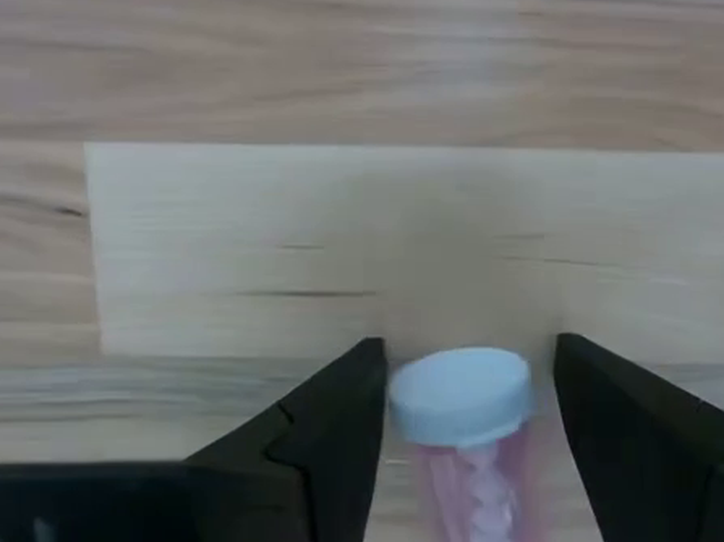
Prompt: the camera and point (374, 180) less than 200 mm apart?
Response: Yep.

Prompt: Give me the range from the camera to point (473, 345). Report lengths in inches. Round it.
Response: 4 in.

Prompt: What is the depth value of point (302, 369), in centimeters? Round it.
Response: 11 cm.

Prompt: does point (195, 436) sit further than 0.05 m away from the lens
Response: Yep.

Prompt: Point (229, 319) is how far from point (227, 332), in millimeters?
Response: 3 mm.

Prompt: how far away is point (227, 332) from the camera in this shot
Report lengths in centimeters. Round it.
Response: 11 cm.

